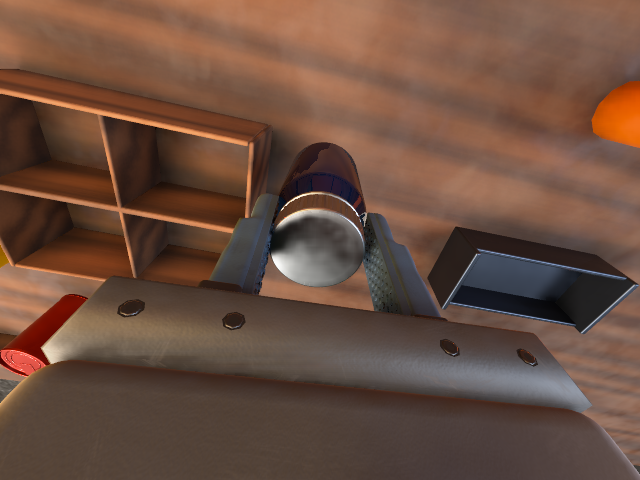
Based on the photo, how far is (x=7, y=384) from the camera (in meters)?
2.167

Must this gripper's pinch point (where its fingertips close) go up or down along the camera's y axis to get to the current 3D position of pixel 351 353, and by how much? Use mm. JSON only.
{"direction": "down", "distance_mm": 36}

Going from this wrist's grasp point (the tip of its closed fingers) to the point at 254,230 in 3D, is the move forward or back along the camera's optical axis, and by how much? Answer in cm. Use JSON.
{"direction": "back", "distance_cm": 4.3}

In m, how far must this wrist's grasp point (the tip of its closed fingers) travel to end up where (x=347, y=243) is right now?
0.038

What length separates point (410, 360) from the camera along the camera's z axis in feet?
0.193

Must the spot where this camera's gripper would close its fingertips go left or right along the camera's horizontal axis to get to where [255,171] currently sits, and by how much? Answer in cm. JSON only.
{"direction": "left", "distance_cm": 5.2}

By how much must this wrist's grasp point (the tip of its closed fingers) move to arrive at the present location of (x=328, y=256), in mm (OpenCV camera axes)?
(3, 19, -29)

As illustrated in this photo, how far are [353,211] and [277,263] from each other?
0.141 ft

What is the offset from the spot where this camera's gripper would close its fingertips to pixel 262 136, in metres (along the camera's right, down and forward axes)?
(-0.047, -0.072, 0.066)

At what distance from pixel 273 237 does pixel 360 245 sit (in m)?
0.039

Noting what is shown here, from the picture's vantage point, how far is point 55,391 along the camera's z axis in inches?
1.59

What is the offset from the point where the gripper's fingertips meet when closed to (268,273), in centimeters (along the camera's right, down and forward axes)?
(-6.8, 5.6, 20.3)

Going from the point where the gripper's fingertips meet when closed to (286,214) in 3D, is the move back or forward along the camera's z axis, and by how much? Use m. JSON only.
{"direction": "back", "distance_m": 0.038}

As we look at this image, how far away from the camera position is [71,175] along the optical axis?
262mm

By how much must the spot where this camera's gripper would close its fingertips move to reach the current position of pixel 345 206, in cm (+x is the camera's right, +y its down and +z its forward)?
(1.1, -0.3, -3.2)

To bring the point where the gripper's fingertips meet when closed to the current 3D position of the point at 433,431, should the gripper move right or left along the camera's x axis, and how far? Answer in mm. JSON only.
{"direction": "right", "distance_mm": 19}

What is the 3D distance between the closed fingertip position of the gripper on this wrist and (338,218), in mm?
40

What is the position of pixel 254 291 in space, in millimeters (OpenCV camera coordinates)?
(-22, 17, 89)

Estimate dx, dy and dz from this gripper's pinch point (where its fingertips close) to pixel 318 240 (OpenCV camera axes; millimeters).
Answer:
(-1, 12, -33)

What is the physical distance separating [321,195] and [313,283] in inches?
1.69
